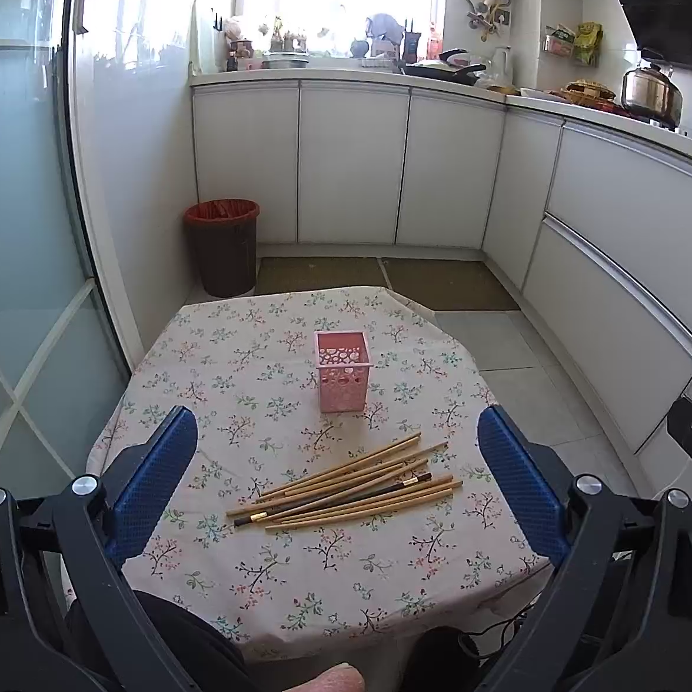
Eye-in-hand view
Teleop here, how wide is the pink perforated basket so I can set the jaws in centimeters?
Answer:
7.0 centimetres
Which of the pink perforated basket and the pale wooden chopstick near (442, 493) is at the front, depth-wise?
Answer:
the pale wooden chopstick
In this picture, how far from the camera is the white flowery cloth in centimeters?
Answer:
30.4 centimetres
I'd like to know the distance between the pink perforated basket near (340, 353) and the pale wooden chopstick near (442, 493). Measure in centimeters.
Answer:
25.0 centimetres
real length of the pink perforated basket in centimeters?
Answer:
11.9 centimetres
